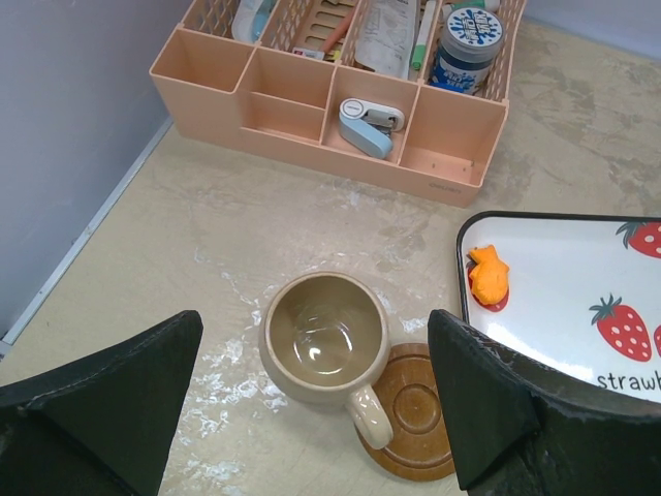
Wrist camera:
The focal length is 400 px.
I need to know which is nearer the camera, the brown round wooden saucer or the desk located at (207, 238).
A: the brown round wooden saucer
B: the desk

A

What's the orange toy sweet's width?
A: 3.7 centimeters
B: 2.2 centimeters

A

What distance is the orange toy sweet from the camera at?
A: 54.9 centimeters
B: 24.9 centimeters
C: 37.0 centimeters

C

The tan ceramic mug is how far from the camera?
A: 35.4 centimeters
B: 88.8 centimeters
C: 56.1 centimeters

A

Distance, the orange toy sweet located at (488, 278) to the tan ceramic mug located at (323, 341)?
A: 33.4 centimeters
B: 7.8 centimeters
C: 16.1 centimeters
D: 69.1 centimeters

C

